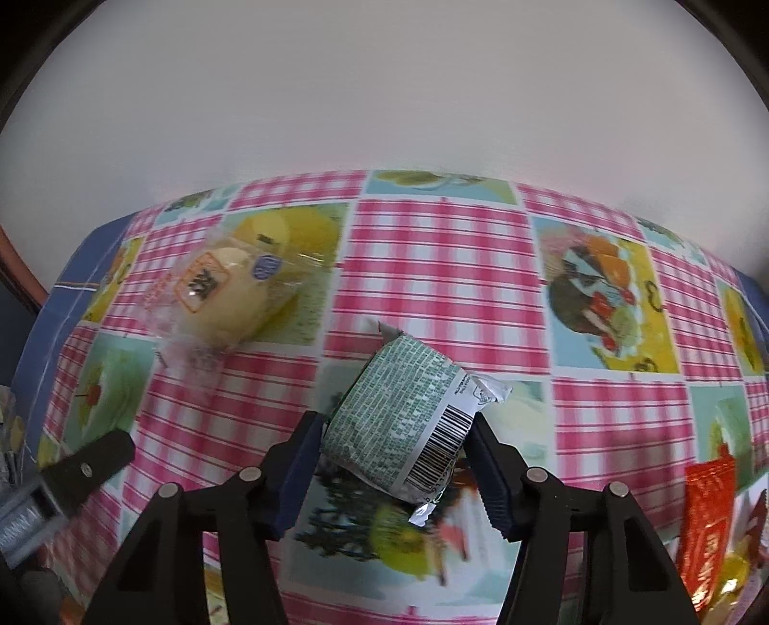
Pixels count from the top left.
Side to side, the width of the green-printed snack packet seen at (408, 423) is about 5.0 centimetres.
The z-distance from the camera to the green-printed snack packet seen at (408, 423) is 10.7 centimetres.
